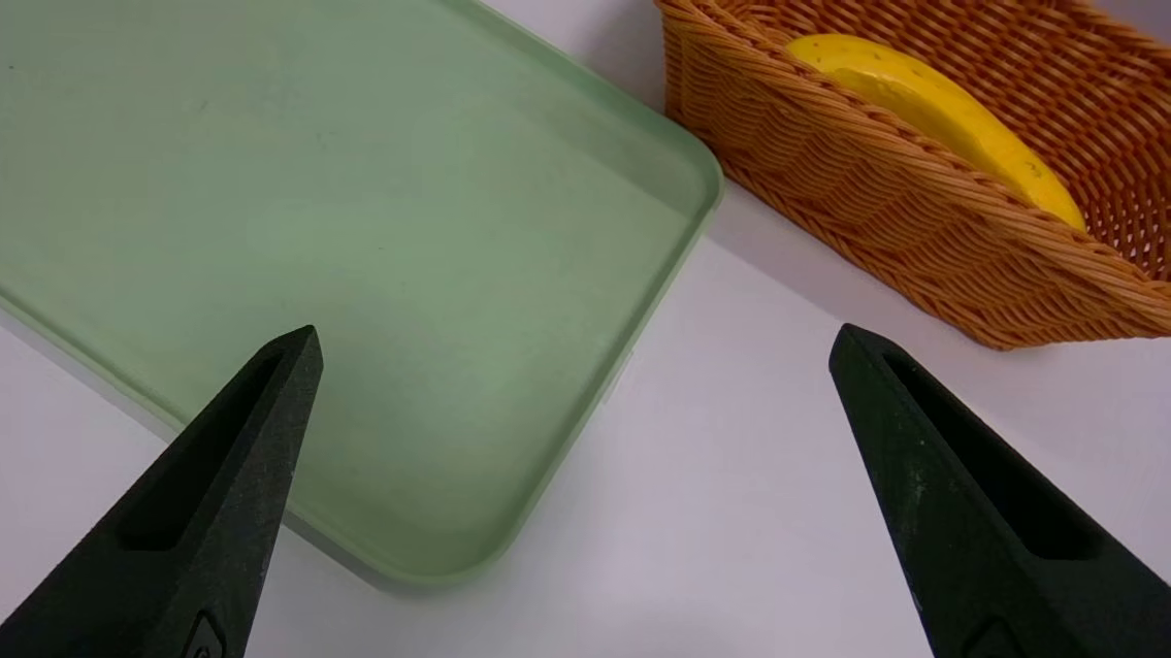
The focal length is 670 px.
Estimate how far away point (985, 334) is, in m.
0.336
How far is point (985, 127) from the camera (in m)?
0.340
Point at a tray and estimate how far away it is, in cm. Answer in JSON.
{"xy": [201, 173], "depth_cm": 28.4}
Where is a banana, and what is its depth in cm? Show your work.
Location: (898, 84)
Opposite edges: (818, 34), (1065, 187)
Size in pixels = √((1065 - 818)² + (187 - 34)²) = 291 px
Real size ≈ 14.7 cm
Depth = focal length × real size / size in pixels = 670 × 14.7 / 291 = 33.8 cm
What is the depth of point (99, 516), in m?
0.220
